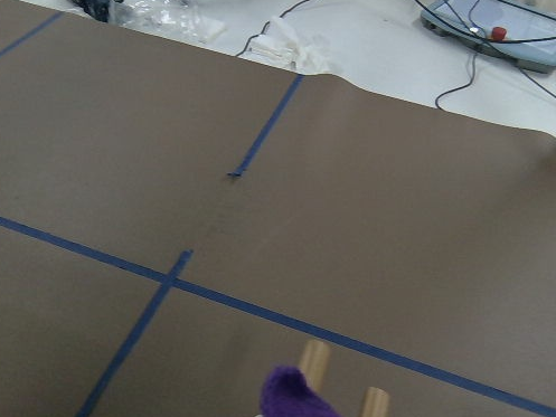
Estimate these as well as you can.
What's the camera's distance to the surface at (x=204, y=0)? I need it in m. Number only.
1.13
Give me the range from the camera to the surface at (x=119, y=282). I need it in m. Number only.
0.49
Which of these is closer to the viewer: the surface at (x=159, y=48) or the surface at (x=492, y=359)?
surface at (x=492, y=359)
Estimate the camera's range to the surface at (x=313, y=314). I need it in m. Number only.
0.47
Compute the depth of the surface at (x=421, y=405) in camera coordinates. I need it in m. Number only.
0.41
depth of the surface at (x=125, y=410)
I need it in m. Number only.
0.40
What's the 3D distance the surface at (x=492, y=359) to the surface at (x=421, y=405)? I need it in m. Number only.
0.08
